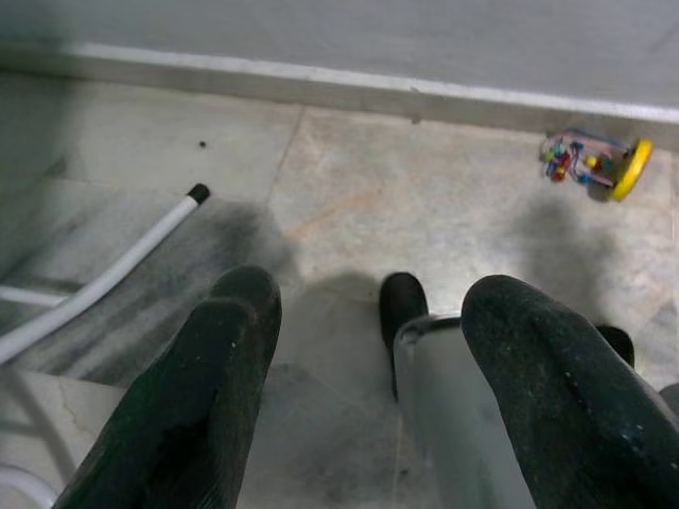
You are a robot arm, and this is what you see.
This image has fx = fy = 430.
The distance from the camera to the floor @ (423,213) is 66cm.
Comparing the spot at pixel (232,278) and the spot at pixel (220,393), the smaller distance from the camera belongs to the spot at pixel (220,393).
The scene depth at the spot at pixel (501,214) is 64cm.
The spot at pixel (393,87) is at a depth of 60cm.
The 3D distance between the floor @ (423,213) and the spot at pixel (232,278) comes to 59cm.
From where the picture was taken, the spot at pixel (308,227) is about 67cm away.
A straight line from the spot at pixel (554,150) to the spot at pixel (501,214) would be 12cm long.
The distance of the spot at pixel (308,227) from the spot at pixel (393,87) is about 24cm.
